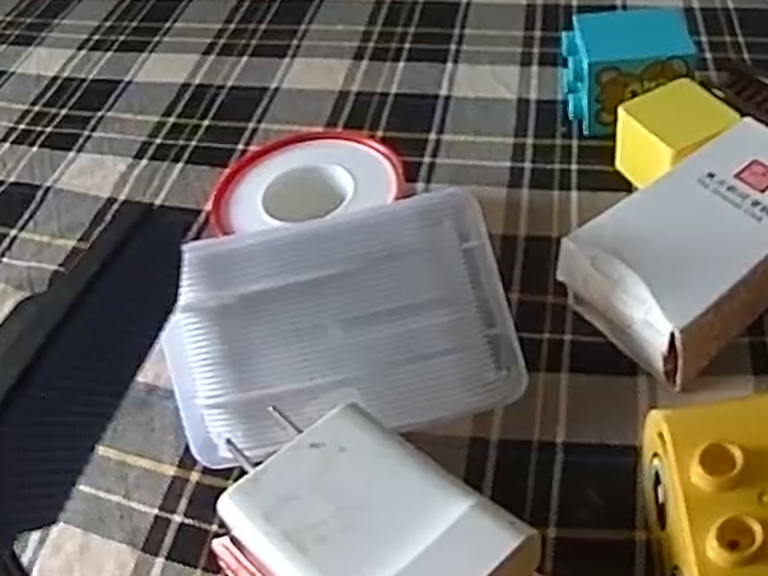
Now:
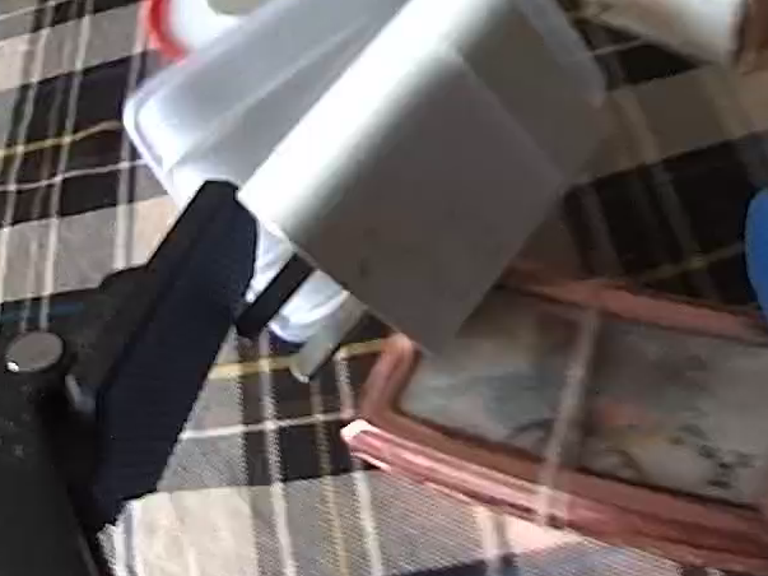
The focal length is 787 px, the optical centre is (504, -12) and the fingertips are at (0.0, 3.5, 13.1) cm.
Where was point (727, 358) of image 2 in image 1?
out of view
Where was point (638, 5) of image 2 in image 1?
[599, 310]
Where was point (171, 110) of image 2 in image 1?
[192, 269]
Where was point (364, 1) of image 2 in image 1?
[357, 252]
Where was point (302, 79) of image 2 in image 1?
[293, 289]
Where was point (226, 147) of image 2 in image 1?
[221, 313]
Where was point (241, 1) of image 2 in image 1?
[286, 208]
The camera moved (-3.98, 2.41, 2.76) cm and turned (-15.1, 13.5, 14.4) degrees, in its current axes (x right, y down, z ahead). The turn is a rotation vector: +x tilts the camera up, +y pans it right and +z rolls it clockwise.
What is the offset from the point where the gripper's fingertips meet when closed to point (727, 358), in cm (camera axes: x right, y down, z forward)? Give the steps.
Same point in image 1: out of view, so can't triangulate
Depth: about 11.1 cm
Right of the camera: about 3.5 cm
Down from the camera: about 5.9 cm
Offset = (right, down, depth) - fingertips = (3.5, 5.9, 11.1) - (0.0, 3.5, 13.1) = (3.5, 2.4, -2.0) cm
Between the fingers? maybe
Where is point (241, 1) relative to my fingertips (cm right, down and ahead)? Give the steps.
Same point in image 1: (286, 208)
Lens distortion: large, but it mostly cancels out here
Without the rotation = (286, 208) rotated by (15.1, -13.5, -14.4) degrees = (127, 79)
Parallax in x = 127 - 241 = -114 px
Pixels from centre = 127 - 504 = -377 px
Depth = (focal length * move right - pixels from centre * move ahead) / parallax = (787 * (-3.98) - (-377) * 2.76) / (-114) = (-3132.26 - (-1040.52)) / (-114) = -2091.74 / (-114) = 18.3 cm
Right of the camera: about -6.4 cm
Down from the camera: about 0.3 cm
Offset = (right, down, depth) - fingertips = (-6.4, 0.3, 18.3) - (0.0, 3.5, 13.1) = (-6.4, -3.2, 5.2) cm
Between the fingers? no
